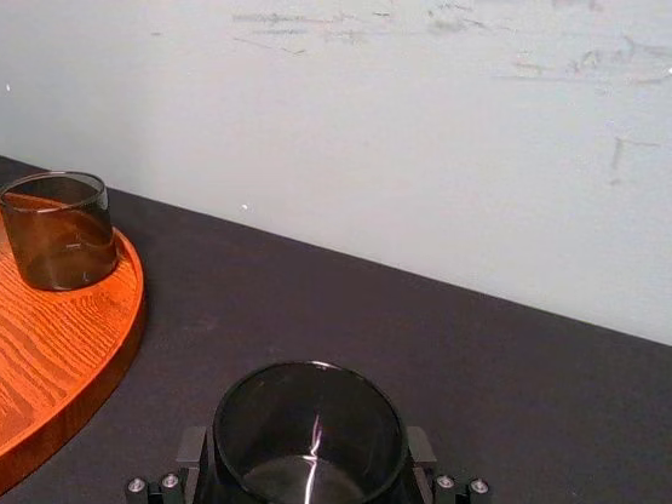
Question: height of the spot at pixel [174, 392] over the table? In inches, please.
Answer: 0.0

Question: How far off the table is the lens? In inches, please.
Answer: 7.2

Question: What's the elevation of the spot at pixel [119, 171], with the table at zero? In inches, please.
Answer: 0.6

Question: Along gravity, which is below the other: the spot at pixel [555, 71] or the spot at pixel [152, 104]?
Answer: spot at pixel [152, 104]

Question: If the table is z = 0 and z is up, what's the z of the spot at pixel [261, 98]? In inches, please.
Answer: 4.2

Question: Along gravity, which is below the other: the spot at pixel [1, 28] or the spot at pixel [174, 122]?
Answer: spot at pixel [174, 122]

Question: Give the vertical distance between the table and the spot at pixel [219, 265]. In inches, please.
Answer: 0.0

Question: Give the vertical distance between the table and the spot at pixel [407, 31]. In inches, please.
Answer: 6.3

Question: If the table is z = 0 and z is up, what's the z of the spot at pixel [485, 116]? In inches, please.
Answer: 4.6

